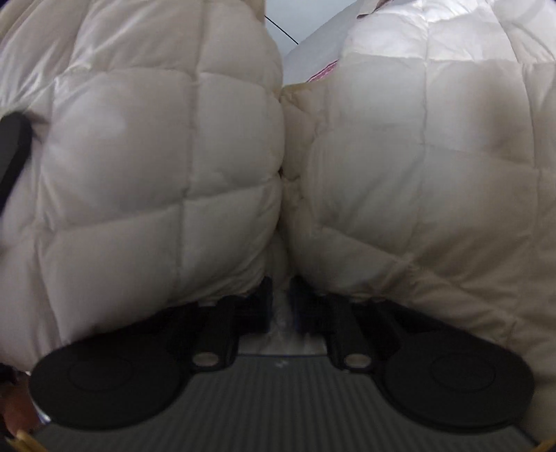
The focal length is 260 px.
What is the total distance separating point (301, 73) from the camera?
2.001 feet

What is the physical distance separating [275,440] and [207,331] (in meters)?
0.04

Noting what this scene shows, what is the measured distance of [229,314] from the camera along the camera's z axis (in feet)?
0.26

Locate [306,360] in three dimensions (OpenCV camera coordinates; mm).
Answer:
(6, 32, 56)

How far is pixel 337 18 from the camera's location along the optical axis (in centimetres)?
82.5

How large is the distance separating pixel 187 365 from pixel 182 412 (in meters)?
0.02

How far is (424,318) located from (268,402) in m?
0.06

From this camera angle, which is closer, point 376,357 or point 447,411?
point 447,411

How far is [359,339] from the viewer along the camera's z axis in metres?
0.07

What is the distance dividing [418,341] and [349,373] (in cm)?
2.2

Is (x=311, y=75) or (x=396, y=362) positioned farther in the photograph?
(x=311, y=75)

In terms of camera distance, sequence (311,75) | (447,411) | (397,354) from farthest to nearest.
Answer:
1. (311,75)
2. (397,354)
3. (447,411)

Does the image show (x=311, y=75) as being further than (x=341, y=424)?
Yes

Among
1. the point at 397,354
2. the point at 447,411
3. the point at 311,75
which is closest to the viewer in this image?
the point at 447,411

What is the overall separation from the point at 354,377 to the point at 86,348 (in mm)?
69

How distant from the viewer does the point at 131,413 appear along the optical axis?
34mm

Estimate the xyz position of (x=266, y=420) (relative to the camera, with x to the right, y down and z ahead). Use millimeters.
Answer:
(-3, 37, 38)

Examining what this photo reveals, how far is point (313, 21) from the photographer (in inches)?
59.71

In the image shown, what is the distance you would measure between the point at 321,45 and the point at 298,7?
132.5 centimetres

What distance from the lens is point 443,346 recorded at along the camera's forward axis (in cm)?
5.4

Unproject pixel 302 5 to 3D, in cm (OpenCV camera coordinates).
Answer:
(16.0, -164.7, 141.7)

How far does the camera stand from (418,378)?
4.5 centimetres

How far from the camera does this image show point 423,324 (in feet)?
0.23
